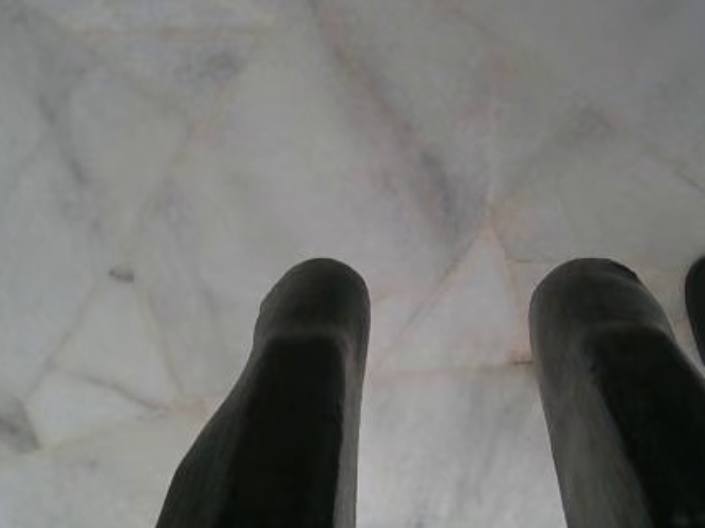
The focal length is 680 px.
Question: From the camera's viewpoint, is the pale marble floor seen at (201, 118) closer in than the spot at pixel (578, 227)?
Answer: nope

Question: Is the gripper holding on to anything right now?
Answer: No, nothing is held.

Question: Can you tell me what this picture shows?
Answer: Dark, rounded gripper fingers reach in from the bottom of the view over a pale, veined marble-like surface.

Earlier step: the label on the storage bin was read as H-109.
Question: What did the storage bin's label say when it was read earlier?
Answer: H-109

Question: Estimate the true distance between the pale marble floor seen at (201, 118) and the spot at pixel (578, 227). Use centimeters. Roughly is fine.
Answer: 39 centimeters

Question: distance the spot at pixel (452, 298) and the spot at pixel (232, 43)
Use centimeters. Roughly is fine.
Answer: 34 centimeters

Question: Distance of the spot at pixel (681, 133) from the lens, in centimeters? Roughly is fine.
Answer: 57 centimeters

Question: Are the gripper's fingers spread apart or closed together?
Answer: The fingers are spread apart, with a clear gap between them.

